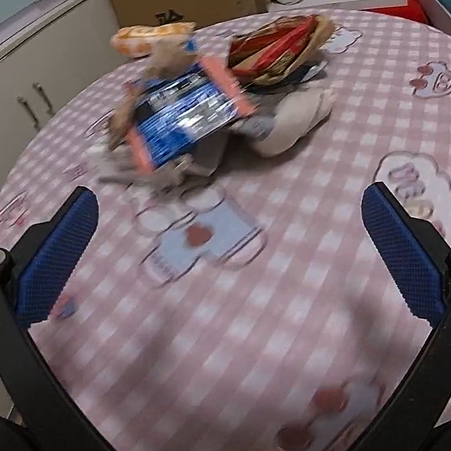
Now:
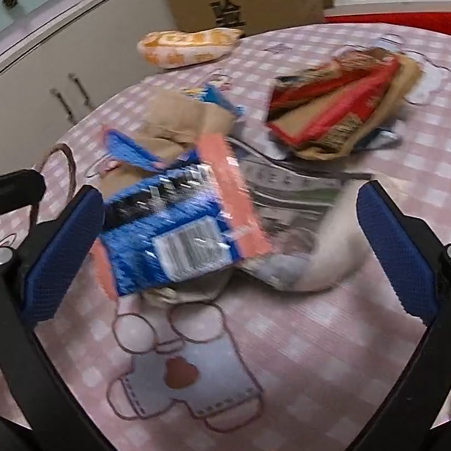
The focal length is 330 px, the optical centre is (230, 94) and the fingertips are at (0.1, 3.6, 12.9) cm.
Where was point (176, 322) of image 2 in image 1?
[186, 201]
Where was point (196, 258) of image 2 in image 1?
[208, 122]
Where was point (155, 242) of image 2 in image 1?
[178, 119]
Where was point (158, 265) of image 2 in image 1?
[181, 132]
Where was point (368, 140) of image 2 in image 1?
[303, 73]
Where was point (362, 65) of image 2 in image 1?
[291, 24]
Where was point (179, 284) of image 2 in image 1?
[197, 146]
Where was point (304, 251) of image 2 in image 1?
[270, 115]
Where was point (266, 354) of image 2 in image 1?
[259, 204]
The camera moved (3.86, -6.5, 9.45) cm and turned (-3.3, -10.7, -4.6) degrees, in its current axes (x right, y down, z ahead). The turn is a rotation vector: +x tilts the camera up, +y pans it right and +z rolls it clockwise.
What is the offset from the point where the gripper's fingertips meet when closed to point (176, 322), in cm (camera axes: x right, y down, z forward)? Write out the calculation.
Match in image 1: (186, 201)
Lens distortion: too large to triangulate
Estimated depth ≈ 15.7 cm
Right of the camera ≈ -3.2 cm
Down from the camera ≈ 13.4 cm
From the fingertips = (right, down, depth) - fingertips = (-3.2, 13.4, 15.7) - (0.1, 3.6, 12.9) = (-3.3, 9.8, 2.8) cm
Between the fingers? no
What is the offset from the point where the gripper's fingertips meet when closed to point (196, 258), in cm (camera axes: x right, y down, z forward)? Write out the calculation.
Match in image 1: (208, 122)
Lens distortion: too large to triangulate
Estimated depth ≈ 13.1 cm
Right of the camera ≈ -1.5 cm
Down from the camera ≈ 7.2 cm
From the fingertips = (right, down, depth) - fingertips = (-1.5, 7.2, 13.1) - (0.1, 3.6, 12.9) = (-1.6, 3.6, 0.2) cm
Between the fingers? no
